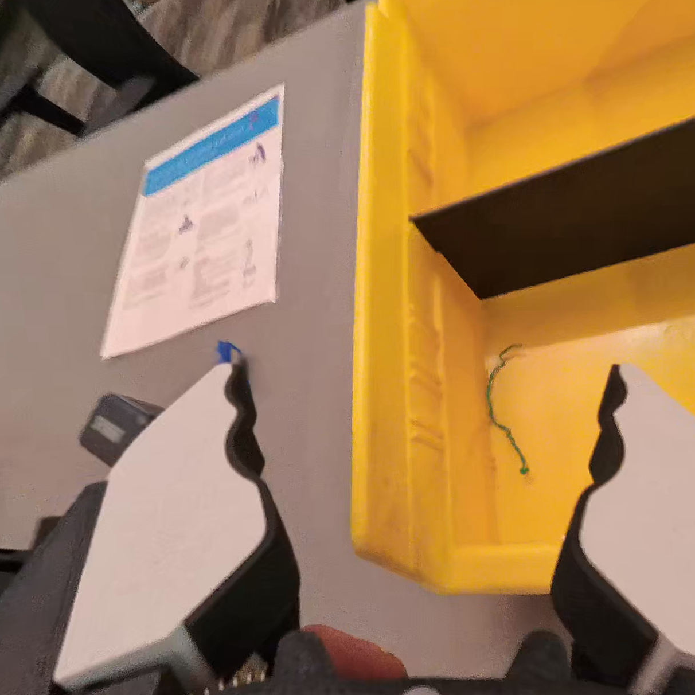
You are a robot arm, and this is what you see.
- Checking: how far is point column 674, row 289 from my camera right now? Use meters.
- 0.197 meters from the camera.
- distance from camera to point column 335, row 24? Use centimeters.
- It's about 55.5 centimeters away.
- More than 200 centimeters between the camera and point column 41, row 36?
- yes
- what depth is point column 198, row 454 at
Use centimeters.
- 9.4 centimeters, roughly.
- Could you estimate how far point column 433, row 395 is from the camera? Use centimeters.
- I'd say 18.4 centimeters.
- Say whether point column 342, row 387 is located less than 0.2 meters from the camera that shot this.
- no
